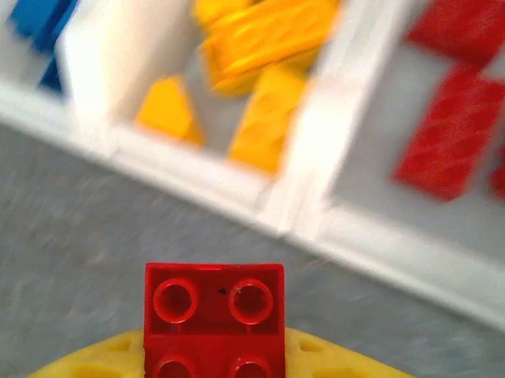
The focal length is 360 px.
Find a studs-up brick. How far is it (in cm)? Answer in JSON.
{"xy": [440, 162], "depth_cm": 17.5}
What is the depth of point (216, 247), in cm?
21.3
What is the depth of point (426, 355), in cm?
17.9
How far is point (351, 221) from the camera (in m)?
0.155
